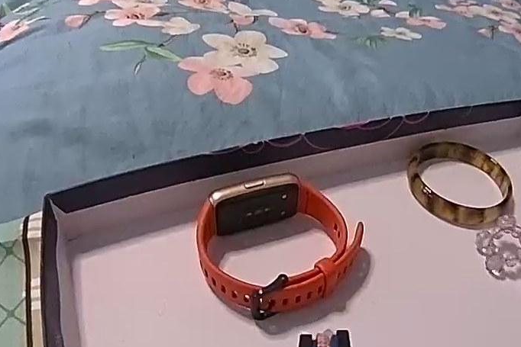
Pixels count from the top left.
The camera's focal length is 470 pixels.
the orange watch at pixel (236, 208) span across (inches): 3
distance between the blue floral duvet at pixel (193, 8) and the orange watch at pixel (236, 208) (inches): 19
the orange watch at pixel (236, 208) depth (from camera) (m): 0.21
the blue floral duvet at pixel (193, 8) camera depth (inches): 23
